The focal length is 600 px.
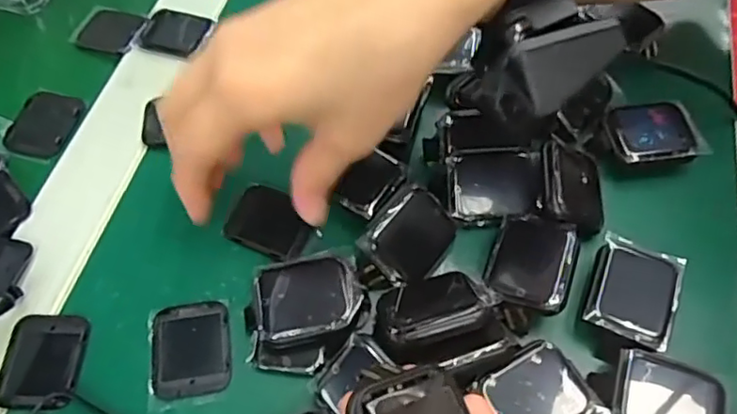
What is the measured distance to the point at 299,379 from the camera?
249mm

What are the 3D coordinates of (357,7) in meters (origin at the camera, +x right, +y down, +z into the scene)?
(-0.004, -0.068, 0.204)

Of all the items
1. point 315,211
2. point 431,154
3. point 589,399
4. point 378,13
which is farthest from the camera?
point 431,154

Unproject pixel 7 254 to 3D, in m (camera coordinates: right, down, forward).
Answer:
(-0.166, 0.022, 0.274)

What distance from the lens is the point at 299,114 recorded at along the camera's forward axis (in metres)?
0.219

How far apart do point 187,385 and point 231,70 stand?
0.133 meters

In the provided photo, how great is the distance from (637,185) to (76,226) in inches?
10.95

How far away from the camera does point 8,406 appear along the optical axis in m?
0.245

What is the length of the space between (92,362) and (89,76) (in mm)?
220

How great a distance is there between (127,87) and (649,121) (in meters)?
0.279

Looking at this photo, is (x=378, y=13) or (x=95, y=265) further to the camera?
(x=95, y=265)

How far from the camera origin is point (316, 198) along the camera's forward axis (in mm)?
262

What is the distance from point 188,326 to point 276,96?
0.116 m

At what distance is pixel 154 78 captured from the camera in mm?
336

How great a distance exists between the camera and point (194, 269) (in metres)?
0.281

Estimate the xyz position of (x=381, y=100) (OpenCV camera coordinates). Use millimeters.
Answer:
(5, -39, 220)

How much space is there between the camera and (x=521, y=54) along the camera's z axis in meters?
0.218

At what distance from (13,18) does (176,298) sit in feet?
0.768

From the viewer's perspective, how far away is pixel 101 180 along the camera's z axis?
306mm

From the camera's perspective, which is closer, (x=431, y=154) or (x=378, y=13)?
(x=378, y=13)

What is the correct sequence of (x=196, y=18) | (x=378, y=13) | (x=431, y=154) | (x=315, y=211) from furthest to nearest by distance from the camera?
(x=196, y=18)
(x=431, y=154)
(x=315, y=211)
(x=378, y=13)

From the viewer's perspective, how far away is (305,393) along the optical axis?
24.6cm

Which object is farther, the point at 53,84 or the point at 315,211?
the point at 53,84
